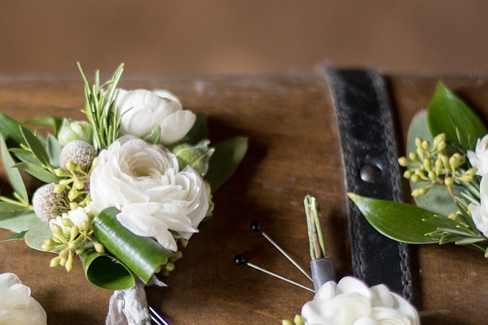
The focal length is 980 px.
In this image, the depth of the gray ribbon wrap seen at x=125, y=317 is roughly 34.2 cm.
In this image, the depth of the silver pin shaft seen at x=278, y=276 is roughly 35.3 cm.
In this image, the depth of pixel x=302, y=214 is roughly 36.2 cm.
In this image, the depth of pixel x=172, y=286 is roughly 35.1 cm.
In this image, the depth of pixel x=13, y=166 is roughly 35.4 cm.
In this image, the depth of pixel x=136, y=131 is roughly 34.8 cm.
